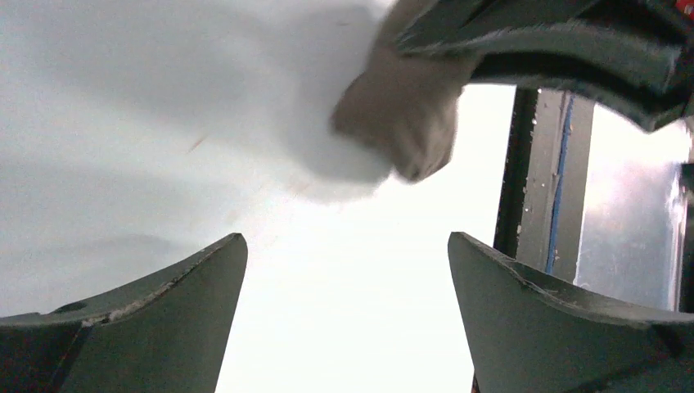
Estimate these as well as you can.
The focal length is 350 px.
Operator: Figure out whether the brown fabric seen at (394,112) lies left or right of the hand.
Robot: Right.
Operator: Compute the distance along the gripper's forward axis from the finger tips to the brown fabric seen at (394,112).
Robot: ~6.6 centimeters.
